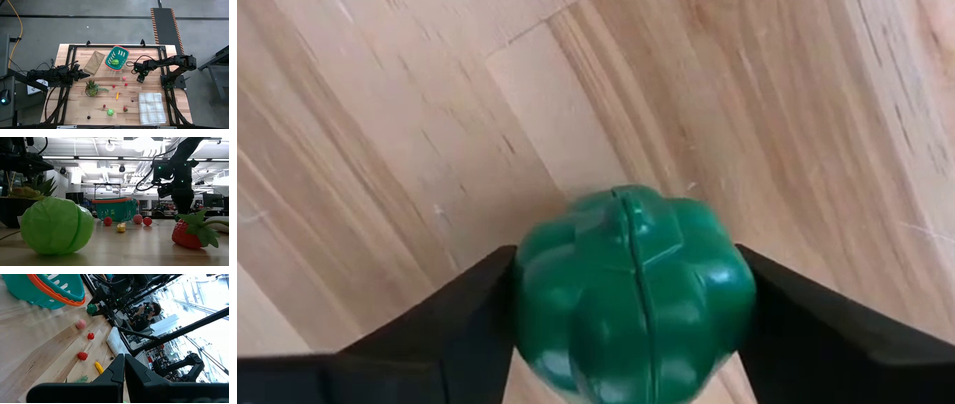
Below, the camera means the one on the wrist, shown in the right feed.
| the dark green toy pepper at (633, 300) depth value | 8.0 cm. |
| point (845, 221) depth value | 11.9 cm. |
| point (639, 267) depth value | 8.2 cm. |
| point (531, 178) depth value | 11.4 cm. |
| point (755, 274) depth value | 9.1 cm. |
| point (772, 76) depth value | 10.7 cm. |
